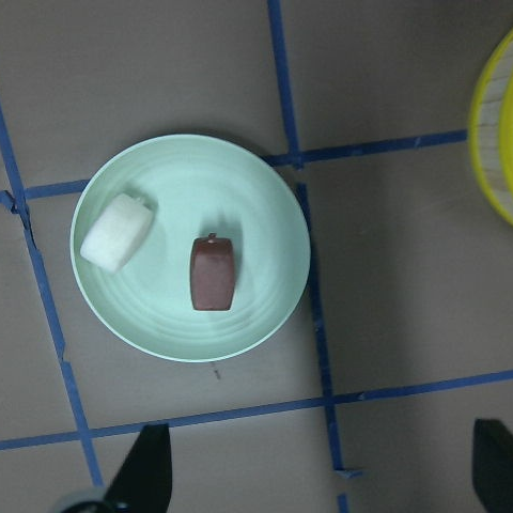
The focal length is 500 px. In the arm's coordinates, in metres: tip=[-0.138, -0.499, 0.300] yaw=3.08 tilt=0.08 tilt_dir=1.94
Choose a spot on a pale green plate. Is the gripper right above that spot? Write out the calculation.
Pale green plate: at (204, 186)
Spot straight below the gripper: (285, 265)
Gap right in the image ~ -0.067 m
Gap up in the image ~ 0.071 m
Image right, in the arm's axes = (cos(yaw), sin(yaw)) = (cos(3.08), sin(3.08)) = (-0.998, 0.062)
Image up, in the arm's axes = (-sin(yaw), cos(yaw)) = (-0.062, -0.998)
Move = gap right * image right + gap up * image up = -0.067 * (-0.998, 0.062) + 0.071 * (-0.062, -0.998) = (0.062, -0.075) m
Goal = tip + move = (-0.138, -0.499) + (0.062, -0.075) = (-0.076, -0.574) m
Length of the move = sqrt(0.062**2 + (-0.075)**2) = 0.097 m
Lined up (within 0.02 m)? 0.097 >= 0.02, so no
